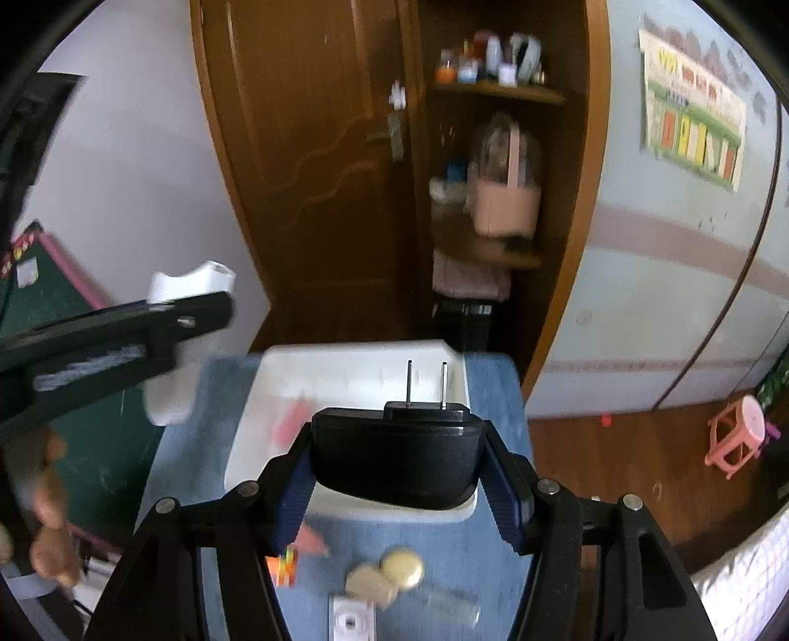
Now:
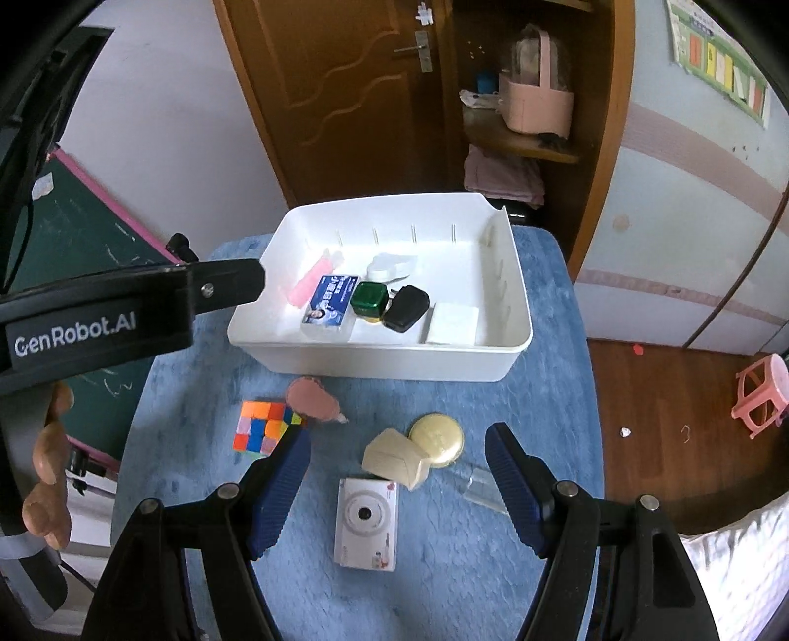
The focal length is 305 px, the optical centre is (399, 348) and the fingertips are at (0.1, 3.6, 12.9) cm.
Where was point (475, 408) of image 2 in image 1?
[434, 541]
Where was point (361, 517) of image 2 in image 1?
[347, 627]
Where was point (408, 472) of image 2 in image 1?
[381, 593]
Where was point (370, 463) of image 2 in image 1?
[351, 589]
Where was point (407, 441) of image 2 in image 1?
[379, 573]
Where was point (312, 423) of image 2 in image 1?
[303, 555]
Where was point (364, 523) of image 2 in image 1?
[351, 631]
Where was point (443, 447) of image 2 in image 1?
[408, 573]
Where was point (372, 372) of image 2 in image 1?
[348, 518]
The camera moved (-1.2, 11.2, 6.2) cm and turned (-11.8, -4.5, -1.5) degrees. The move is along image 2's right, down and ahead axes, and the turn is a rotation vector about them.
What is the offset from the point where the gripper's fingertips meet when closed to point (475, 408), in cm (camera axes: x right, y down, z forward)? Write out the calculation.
Match in image 1: (434, 541)
Lens distortion: too large to triangulate
Depth by eye ≈ 30.4 cm
Right of the camera ≈ 7.8 cm
Down from the camera ≈ 6.2 cm
Offset = (right, down, depth) − fingertips = (7.8, 6.2, 30.4) − (0.1, 3.6, 12.9) = (7.7, 2.6, 17.5) cm
Between the fingers? no
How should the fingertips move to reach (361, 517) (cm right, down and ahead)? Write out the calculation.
Match in image 1: (347, 627)
Lens distortion: too large to triangulate
Depth by eye ≈ 24.4 cm
Right of the camera ≈ -3.4 cm
Down from the camera ≈ 15.3 cm
Offset = (right, down, depth) − fingertips = (-3.4, 15.3, 24.4) − (0.1, 3.6, 12.9) = (-3.5, 11.7, 11.5) cm
Between the fingers? no
